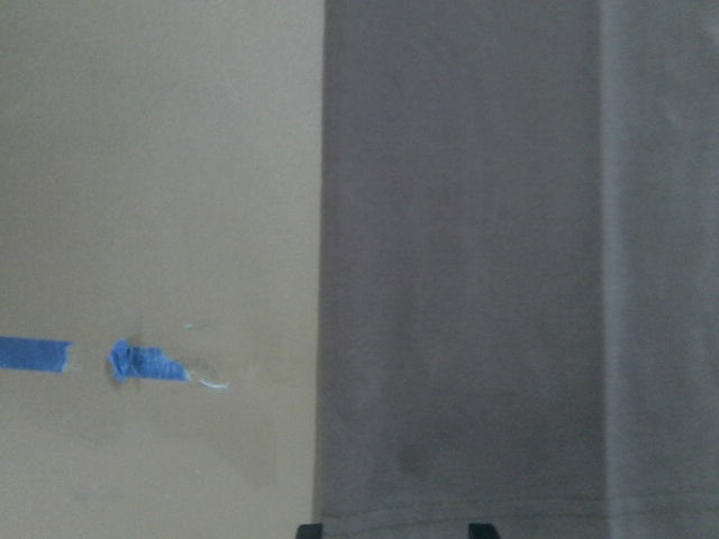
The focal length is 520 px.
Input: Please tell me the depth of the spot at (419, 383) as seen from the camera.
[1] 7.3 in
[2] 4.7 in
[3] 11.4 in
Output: [1] 7.3 in
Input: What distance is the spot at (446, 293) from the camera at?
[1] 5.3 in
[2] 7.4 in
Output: [2] 7.4 in
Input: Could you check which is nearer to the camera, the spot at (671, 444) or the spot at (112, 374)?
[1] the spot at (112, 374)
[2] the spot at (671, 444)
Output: [1] the spot at (112, 374)
